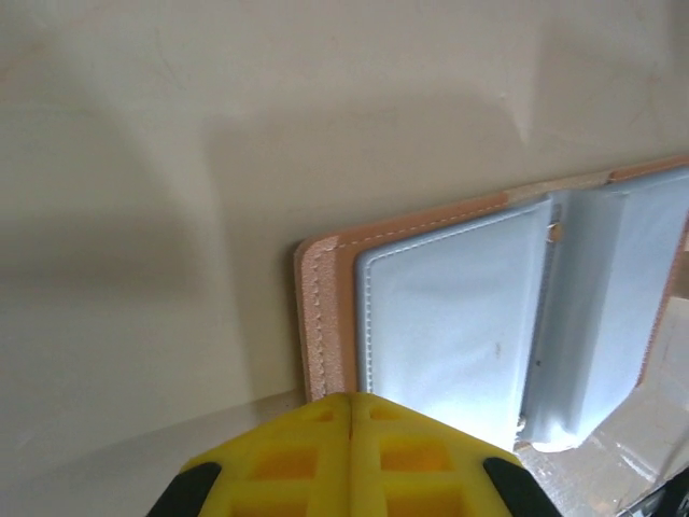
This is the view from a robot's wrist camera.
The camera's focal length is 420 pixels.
farther target (the surface at <313, 369>, the surface at <582, 436>):
surface at <582, 436>
farther target (the surface at <496, 114>, the surface at <37, 366>):
surface at <496, 114>
farther target (the surface at <474, 460>, the surface at <509, 110>):
surface at <509, 110>
3D distance between the surface at <37, 366> and the surface at <474, 460> (centimetres):
7.3
the surface at <487, 27> range from camera (centimetres):
9.2
